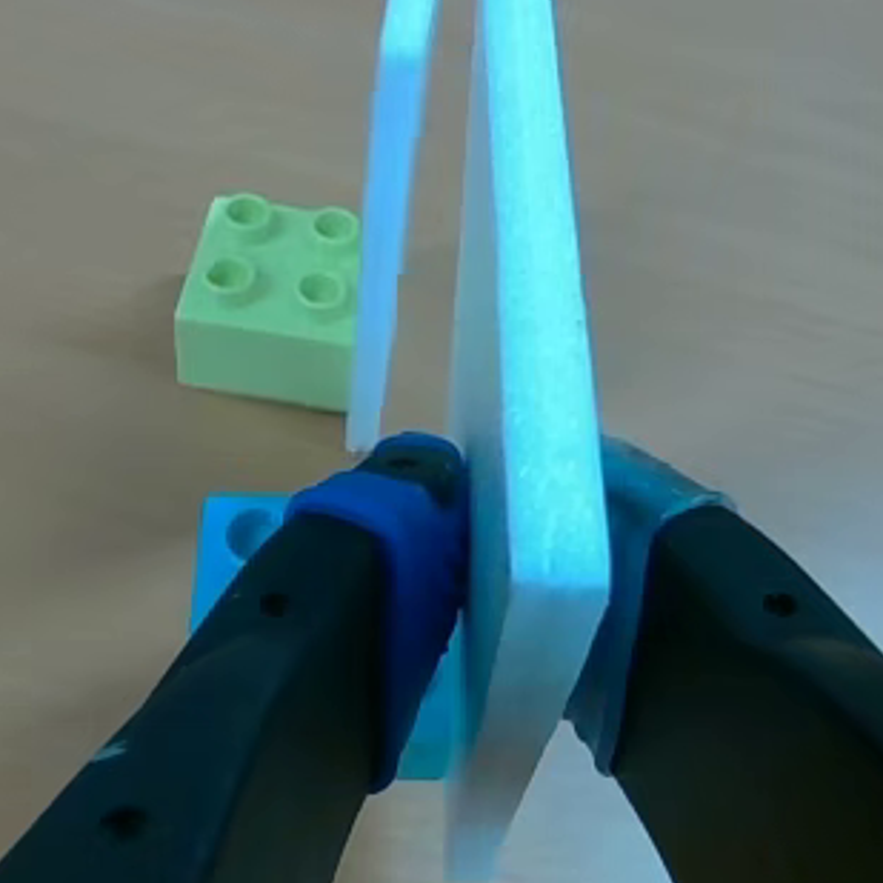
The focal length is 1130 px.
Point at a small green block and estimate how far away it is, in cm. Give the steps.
Location: (267, 304)
Edges: (255, 395), (286, 206)
Size in pixels = √((286 − 255)² + (395 − 206)²) = 192 px
True size ≈ 3.3 cm
Depth = focal length × true size / size in pixels = 1130 × 3.3 / 192 = 19.4 cm
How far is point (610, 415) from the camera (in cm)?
21.3
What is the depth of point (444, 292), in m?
0.22
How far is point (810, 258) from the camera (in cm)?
24.6
